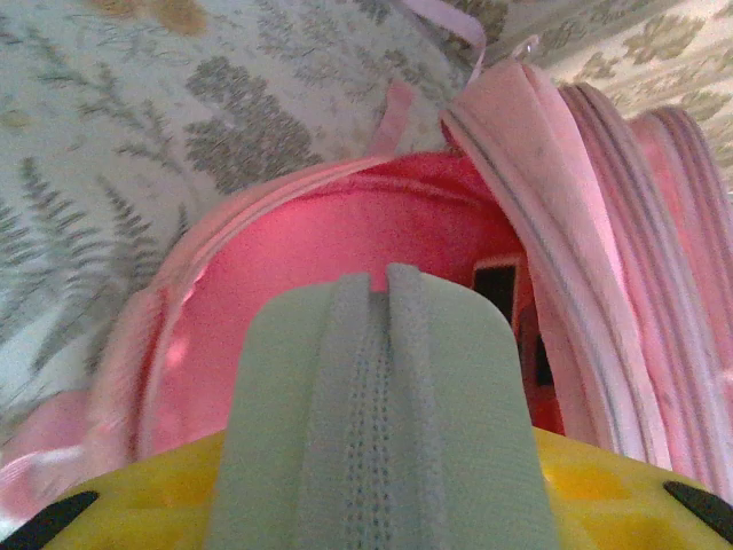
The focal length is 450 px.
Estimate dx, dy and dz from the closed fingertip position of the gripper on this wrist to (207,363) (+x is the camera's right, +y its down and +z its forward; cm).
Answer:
(-9.5, 1.6, 16.1)

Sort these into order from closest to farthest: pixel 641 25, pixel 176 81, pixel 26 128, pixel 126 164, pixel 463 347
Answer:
pixel 463 347 < pixel 26 128 < pixel 126 164 < pixel 176 81 < pixel 641 25

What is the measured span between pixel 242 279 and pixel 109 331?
2.92 inches

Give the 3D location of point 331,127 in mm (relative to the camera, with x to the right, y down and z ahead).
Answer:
(-30, -114, 342)

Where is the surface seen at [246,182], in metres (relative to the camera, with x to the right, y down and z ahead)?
(-0.080, -0.060, 0.286)

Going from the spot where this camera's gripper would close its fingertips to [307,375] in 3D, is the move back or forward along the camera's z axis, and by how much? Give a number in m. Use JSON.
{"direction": "back", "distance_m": 0.026}

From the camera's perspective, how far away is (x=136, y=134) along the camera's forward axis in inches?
9.55

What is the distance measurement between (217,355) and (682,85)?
0.594 meters

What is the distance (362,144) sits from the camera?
36.3 centimetres

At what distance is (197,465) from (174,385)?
0.190 meters

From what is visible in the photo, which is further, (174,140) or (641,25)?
(641,25)

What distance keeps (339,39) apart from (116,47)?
0.178m

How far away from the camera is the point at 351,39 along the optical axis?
0.370 m

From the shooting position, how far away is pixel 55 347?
0.676ft

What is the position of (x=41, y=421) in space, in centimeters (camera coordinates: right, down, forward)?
(-14.8, 6.5, 19.9)

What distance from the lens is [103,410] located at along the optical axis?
216mm

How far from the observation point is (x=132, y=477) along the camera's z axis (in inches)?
2.65

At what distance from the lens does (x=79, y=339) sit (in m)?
0.213

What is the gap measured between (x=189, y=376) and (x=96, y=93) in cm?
15.8

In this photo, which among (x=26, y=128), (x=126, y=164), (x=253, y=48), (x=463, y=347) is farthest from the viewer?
(x=253, y=48)

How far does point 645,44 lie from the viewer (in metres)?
0.473

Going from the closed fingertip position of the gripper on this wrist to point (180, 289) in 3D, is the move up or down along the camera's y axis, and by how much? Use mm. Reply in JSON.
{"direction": "up", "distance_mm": 27}

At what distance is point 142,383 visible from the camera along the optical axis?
226 millimetres

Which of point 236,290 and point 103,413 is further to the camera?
point 236,290

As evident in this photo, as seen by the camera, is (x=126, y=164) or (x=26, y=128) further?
(x=126, y=164)

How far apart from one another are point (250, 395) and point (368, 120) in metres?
0.340

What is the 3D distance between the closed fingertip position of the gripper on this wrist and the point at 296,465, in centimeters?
3.9
